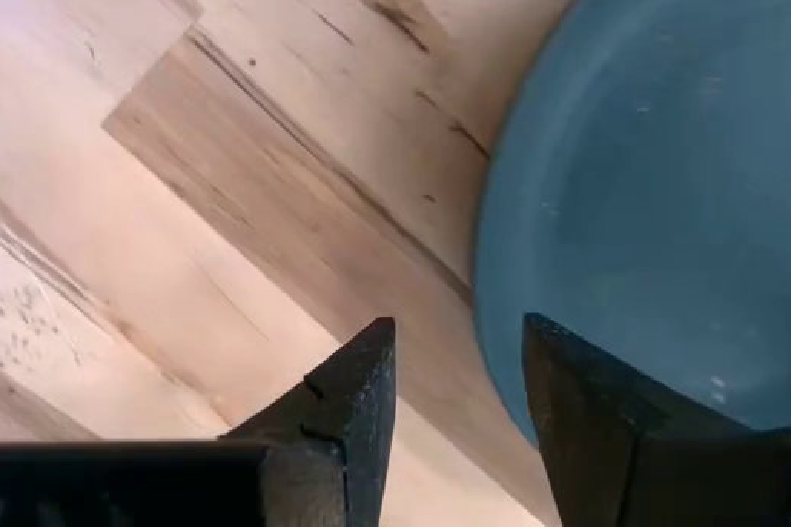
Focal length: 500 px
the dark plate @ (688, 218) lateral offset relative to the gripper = 7.6 centimeters to the right
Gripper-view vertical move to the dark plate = up
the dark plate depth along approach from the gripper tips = 5.4 centimeters
